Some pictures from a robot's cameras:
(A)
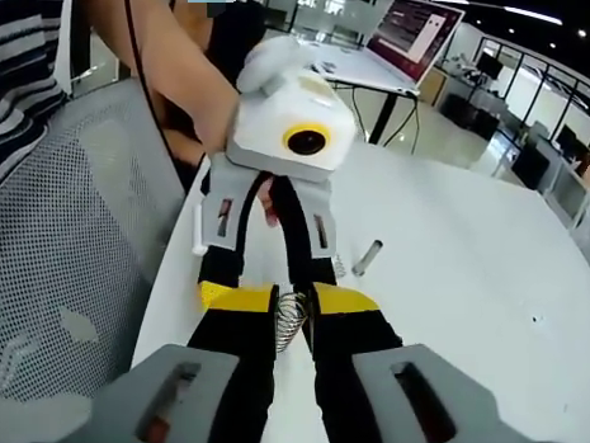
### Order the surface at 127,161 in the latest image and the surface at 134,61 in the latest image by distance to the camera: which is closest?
surface at 134,61 in the latest image

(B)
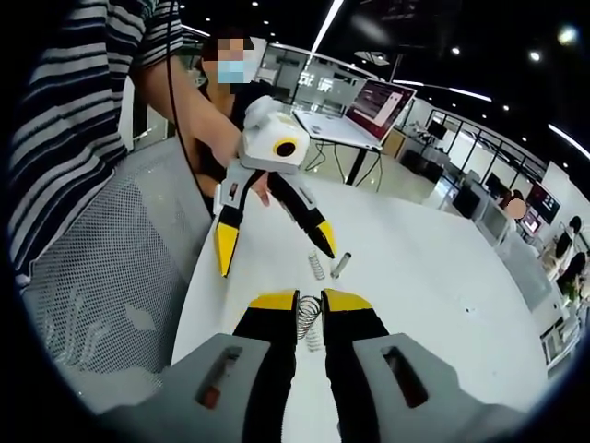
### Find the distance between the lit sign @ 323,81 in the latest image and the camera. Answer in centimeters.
429

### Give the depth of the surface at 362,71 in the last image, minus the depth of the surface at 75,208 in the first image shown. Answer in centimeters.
387

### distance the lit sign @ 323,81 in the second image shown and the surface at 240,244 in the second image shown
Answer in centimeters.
530

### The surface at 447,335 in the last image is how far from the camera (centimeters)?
26

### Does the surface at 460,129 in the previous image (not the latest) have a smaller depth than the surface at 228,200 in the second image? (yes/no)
no

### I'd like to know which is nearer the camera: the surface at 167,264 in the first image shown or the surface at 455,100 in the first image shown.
surface at 167,264 in the first image shown

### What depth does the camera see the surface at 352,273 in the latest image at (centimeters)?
35

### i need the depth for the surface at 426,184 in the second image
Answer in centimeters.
381

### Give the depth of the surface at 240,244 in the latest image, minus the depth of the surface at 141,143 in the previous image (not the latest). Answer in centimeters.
8

